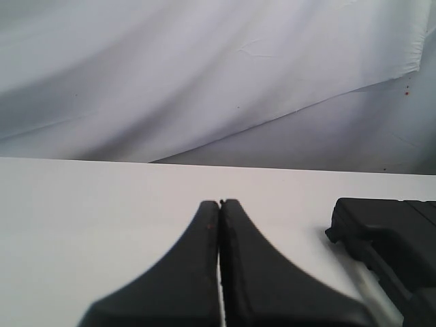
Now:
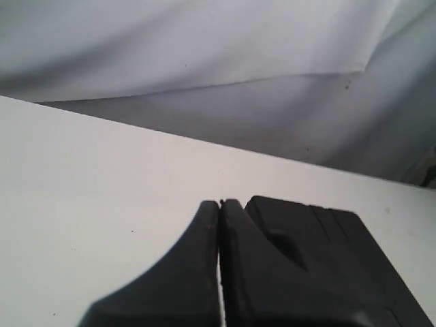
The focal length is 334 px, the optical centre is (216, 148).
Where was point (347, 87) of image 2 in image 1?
[407, 93]
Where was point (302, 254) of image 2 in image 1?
[411, 243]
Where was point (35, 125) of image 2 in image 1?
[118, 177]
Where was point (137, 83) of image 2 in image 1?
[198, 134]
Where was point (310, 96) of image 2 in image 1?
[370, 110]
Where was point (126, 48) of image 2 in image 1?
[183, 104]
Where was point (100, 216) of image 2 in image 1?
hidden
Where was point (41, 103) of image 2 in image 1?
hidden
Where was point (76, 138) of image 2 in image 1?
[155, 182]
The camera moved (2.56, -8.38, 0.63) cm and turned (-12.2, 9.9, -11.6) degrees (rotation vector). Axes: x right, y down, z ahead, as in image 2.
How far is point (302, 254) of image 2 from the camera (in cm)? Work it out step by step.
In image 1: (411, 243)
Lens distortion: small
Corrected for the turn = (411, 243) rotated by (12.2, -9.9, 11.6) degrees = (321, 193)
Shift in y = 193 - 254 = -61 px
Pixels from centre = 193 - 148 = 45 px
Depth = (focal length · move down - pixels from centre · move ahead) / shift = (334 · (-8.38) - 45 · 0.63) / (-61) = (-2798.92 - 28.35) / (-61) = -2827.27 / (-61) = 46.3 cm
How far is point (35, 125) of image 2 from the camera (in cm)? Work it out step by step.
In image 1: (118, 177)
Lens distortion: small
Corrected for the turn = (118, 177) rotated by (12.2, -9.9, 11.6) degrees = (53, 77)
Shift in y = 77 - 125 = -48 px
Pixels from centre = 77 - 148 = -71 px
Depth = (focal length · move down - pixels from centre · move ahead) / shift = (334 · (-8.38) - (-71) · 0.63) / (-48) = (-2798.92 - (-44.73)) / (-48) = -2754.19 / (-48) = 57.4 cm
